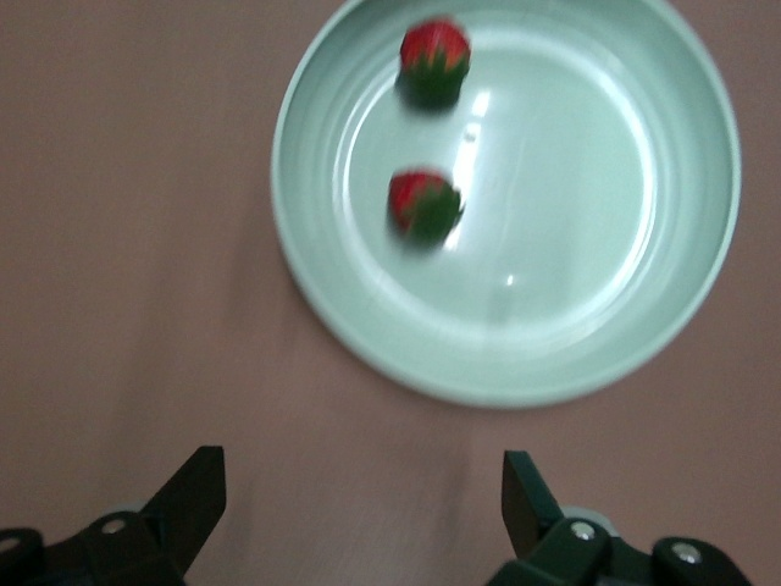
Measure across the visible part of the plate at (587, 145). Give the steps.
Actual span ≈ 19.5 cm
Edges: (273, 203), (737, 203)
Span in the image = 737 - 273 = 464 px
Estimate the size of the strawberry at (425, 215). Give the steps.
Actual span ≈ 3.1 cm
Edges: (425, 170), (425, 243)
Span in the image = 243 - 170 = 73 px
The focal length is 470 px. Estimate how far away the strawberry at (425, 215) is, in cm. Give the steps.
Distance from the camera = focal length · actual span / span in the image = 470 · 3.1 / 73 = 20.0 cm
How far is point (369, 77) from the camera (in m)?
0.218
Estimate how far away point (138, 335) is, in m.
0.222
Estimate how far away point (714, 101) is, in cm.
20.0
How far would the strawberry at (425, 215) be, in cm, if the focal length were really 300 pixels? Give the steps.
Distance from the camera = focal length · actual span / span in the image = 300 · 3.1 / 73 = 12.7 cm
